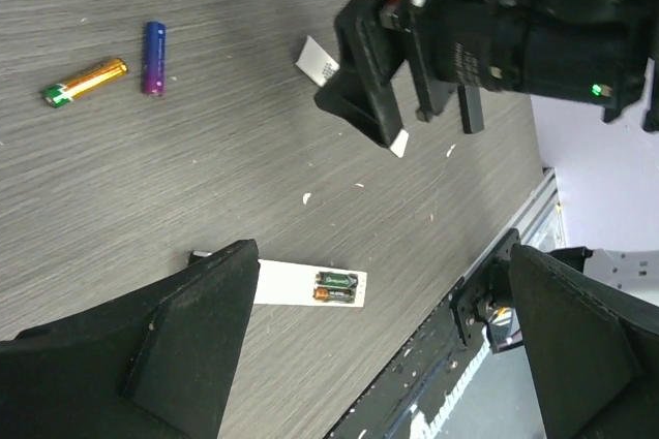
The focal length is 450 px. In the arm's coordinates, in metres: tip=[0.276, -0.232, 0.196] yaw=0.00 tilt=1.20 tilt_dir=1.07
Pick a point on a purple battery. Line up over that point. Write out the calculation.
Purple battery: pixel (156, 31)
Going straight down, the gripper lands at: (143, 239)
Offset right in the picture ≈ -0.003 m
Offset up in the picture ≈ 0.122 m
Picture right, in the arm's axes = (cos(yaw), sin(yaw)) = (cos(0.00), sin(0.00)) = (1.000, 0.000)
Picture up, in the arm's axes = (-sin(yaw), cos(yaw)) = (0.000, 1.000)
Move = offset right × picture right + offset up × picture up = -0.003 × (1.000, 0.000) + 0.122 × (0.000, 1.000) = (-0.003, 0.122) m
Target = tip + move = (0.276, -0.232) + (-0.003, 0.122) = (0.273, -0.110) m
Distance to move = √((-0.003)² + 0.122²) = 0.122 m
Already lined up (within 0.02 m)? 0.122 ≥ 0.02, so no
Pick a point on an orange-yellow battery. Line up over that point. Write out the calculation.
Orange-yellow battery: pixel (111, 69)
Going straight down, the gripper lands at: (143, 239)
Offset right in the picture ≈ -0.026 m
Offset up in the picture ≈ 0.093 m
Picture right, in the arm's axes = (cos(yaw), sin(yaw)) = (cos(0.00), sin(0.00)) = (1.000, 0.000)
Picture up, in the arm's axes = (-sin(yaw), cos(yaw)) = (0.000, 1.000)
Move = offset right × picture right + offset up × picture up = -0.026 × (1.000, 0.000) + 0.093 × (0.000, 1.000) = (-0.026, 0.093) m
Target = tip + move = (0.276, -0.232) + (-0.026, 0.093) = (0.250, -0.139) m
Distance to move = √((-0.026)² + 0.093²) = 0.097 m
Already lined up (within 0.02 m)? 0.097 ≥ 0.02, so no
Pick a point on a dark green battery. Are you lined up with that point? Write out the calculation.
Dark green battery: pixel (330, 279)
Going straight down, the gripper lands at: (143, 239)
Offset right in the picture ≈ 0.133 m
Offset up in the picture ≈ -0.033 m
Picture right, in the arm's axes = (cos(yaw), sin(yaw)) = (cos(0.00), sin(0.00)) = (1.000, 0.000)
Picture up, in the arm's axes = (-sin(yaw), cos(yaw)) = (0.000, 1.000)
Move = offset right × picture right + offset up × picture up = 0.133 × (1.000, 0.000) + (-0.033) × (0.000, 1.000) = (0.133, -0.033) m
Target = tip + move = (0.276, -0.232) + (0.133, -0.033) = (0.409, -0.265) m
Distance to move = √(0.133² + (-0.033)²) = 0.137 m
Lined up (within 0.02 m)? 0.137 ≥ 0.02, so no
